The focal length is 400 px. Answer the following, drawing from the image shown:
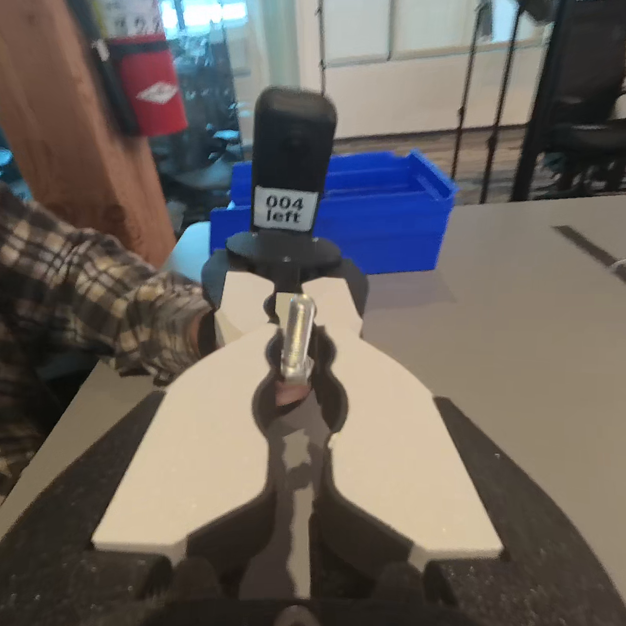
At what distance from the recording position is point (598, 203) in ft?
2.249

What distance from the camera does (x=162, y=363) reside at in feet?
1.186

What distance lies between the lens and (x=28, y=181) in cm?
71.8

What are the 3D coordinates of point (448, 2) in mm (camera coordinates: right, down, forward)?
(1332, -3022, 4434)

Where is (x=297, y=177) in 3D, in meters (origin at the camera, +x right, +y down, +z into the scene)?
(-0.010, -0.078, 0.251)

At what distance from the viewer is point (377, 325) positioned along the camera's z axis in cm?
43.3

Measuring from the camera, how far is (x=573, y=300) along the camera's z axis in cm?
45.2

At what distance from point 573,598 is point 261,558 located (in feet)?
0.710

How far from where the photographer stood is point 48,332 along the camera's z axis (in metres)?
0.409

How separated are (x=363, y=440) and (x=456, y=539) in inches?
0.98

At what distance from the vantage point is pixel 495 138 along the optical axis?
1914 millimetres

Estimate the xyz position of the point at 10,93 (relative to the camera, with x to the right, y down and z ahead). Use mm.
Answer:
(-471, -333, 649)

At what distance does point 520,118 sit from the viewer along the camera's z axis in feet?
15.995

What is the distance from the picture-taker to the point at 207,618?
4.6cm
